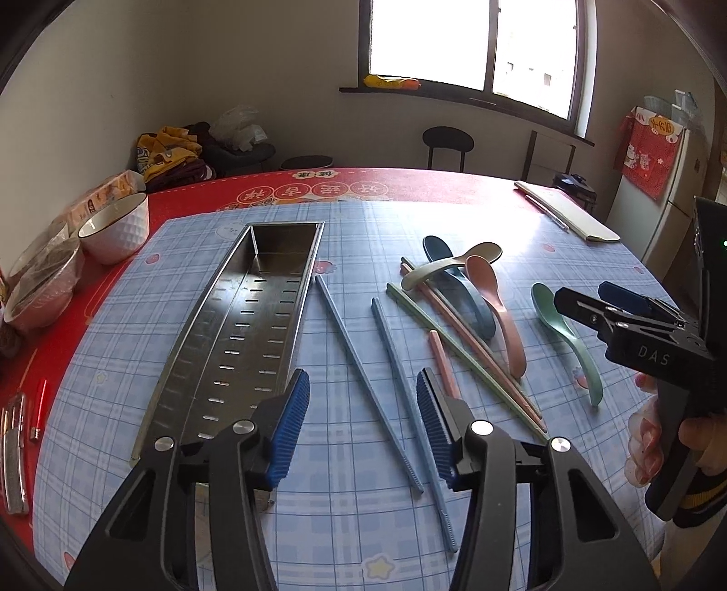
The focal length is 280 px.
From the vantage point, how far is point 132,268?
0.314 m

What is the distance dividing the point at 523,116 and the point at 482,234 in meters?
1.305

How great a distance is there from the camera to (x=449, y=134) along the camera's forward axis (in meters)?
1.076

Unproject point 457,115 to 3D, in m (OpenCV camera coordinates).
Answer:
(0.465, -0.908, 1.078)

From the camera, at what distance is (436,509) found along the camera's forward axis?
0.447 ft

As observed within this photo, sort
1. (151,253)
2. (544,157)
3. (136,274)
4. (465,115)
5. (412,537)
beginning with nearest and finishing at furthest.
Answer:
(412,537)
(136,274)
(151,253)
(465,115)
(544,157)

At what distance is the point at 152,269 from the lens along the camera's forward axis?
0.309 metres

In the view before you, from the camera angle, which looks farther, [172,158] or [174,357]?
[172,158]

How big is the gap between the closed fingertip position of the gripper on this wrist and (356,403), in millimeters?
75

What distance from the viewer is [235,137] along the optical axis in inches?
34.87

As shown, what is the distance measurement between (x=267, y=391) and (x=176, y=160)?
840 mm

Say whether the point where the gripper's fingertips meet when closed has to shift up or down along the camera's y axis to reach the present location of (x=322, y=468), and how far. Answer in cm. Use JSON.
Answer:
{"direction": "down", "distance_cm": 7.3}

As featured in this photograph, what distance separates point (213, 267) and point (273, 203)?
0.186 metres

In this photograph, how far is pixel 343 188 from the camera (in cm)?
49.5

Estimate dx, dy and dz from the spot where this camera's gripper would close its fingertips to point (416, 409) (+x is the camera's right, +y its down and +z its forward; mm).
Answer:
(40, 41, 57)

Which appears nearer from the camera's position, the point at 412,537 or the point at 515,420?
the point at 412,537

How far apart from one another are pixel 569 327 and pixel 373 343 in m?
0.223

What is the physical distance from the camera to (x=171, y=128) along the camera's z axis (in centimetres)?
69.2

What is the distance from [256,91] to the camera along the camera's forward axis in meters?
0.928

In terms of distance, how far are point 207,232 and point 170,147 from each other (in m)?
0.702

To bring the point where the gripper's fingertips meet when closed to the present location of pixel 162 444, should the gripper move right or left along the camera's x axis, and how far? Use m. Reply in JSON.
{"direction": "left", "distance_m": 0.060}

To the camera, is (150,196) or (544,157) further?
(544,157)

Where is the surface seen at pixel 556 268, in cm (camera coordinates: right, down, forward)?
(28.1, -4.8, 33.0)

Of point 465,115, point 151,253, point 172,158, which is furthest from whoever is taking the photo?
point 465,115

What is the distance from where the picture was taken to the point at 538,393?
19.4cm

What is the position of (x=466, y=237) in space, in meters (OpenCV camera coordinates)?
(0.151, -0.094, 0.374)

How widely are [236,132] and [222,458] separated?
117.7cm
